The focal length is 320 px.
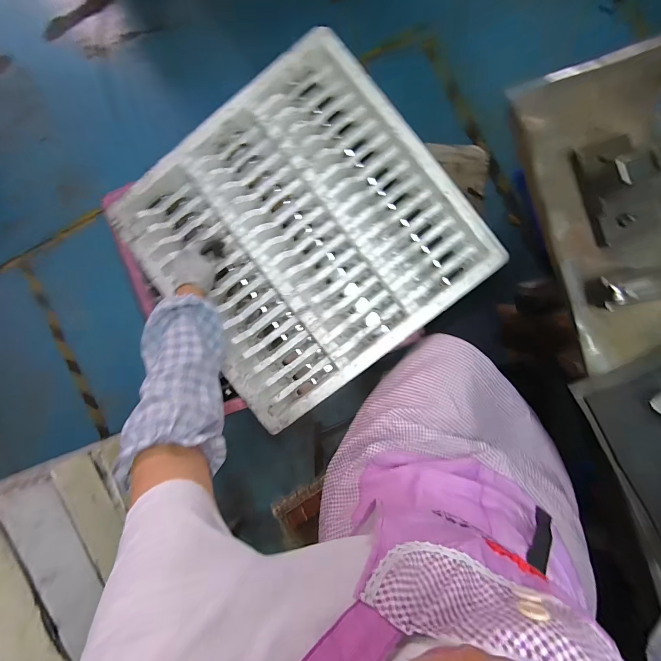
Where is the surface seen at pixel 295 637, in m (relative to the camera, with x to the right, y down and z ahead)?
(-0.022, 0.184, 0.198)

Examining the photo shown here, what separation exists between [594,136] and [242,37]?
1326 millimetres

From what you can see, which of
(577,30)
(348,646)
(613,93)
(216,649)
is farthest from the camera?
(577,30)

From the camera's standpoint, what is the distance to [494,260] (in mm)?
584

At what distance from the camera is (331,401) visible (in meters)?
1.298

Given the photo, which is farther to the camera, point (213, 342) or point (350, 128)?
point (350, 128)

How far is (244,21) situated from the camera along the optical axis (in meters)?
1.156

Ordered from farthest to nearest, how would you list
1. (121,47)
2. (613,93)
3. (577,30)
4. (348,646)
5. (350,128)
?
(121,47), (577,30), (350,128), (613,93), (348,646)

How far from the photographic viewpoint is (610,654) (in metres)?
0.213

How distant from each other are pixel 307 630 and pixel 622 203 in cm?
53.7

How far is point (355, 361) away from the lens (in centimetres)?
59.8

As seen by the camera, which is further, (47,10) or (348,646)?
(47,10)

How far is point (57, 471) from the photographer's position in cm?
54.0

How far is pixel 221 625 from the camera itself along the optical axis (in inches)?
7.43

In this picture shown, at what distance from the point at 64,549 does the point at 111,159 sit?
1554 mm

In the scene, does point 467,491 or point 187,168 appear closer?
point 467,491

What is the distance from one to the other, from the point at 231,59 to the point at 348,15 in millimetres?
466

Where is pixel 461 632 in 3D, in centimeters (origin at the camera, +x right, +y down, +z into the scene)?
(8.2, 18.9, 20.9)

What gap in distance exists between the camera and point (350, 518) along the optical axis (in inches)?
17.96

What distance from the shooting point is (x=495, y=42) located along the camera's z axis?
3.375ft

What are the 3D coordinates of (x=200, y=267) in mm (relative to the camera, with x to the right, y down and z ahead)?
(-217, -105, 529)

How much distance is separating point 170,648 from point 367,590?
0.417ft

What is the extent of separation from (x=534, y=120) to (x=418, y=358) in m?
0.380
